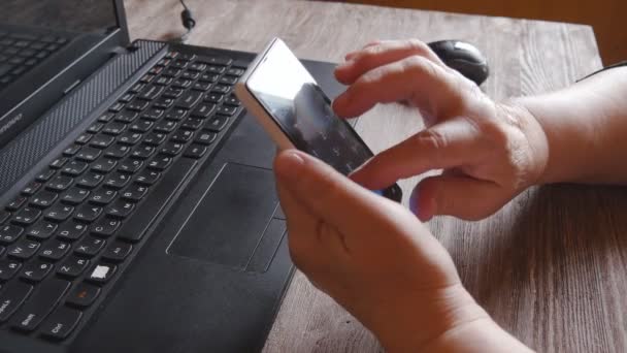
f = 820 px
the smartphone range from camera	0.566 m
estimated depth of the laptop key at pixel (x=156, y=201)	0.603 m
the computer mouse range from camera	0.758 m
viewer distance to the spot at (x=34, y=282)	0.532 m
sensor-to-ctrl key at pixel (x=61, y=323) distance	0.513 m
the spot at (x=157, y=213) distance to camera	0.593 m
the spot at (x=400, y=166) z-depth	0.544 m
